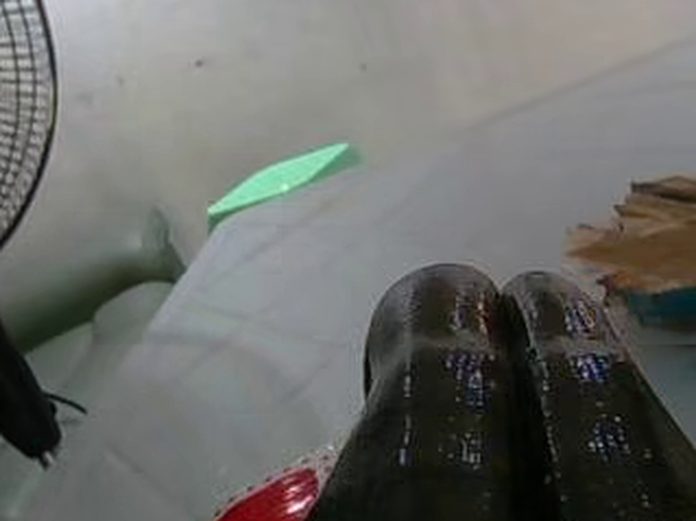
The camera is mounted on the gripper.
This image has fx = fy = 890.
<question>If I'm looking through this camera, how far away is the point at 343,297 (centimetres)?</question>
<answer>52.6</answer>
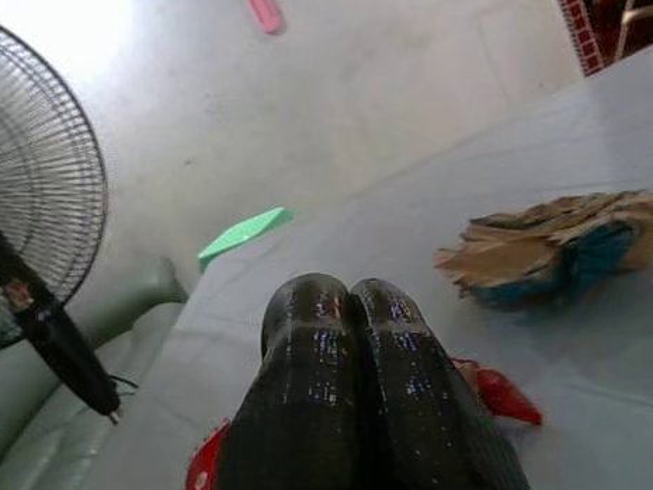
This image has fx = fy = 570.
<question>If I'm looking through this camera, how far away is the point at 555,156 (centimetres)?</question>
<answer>55.5</answer>
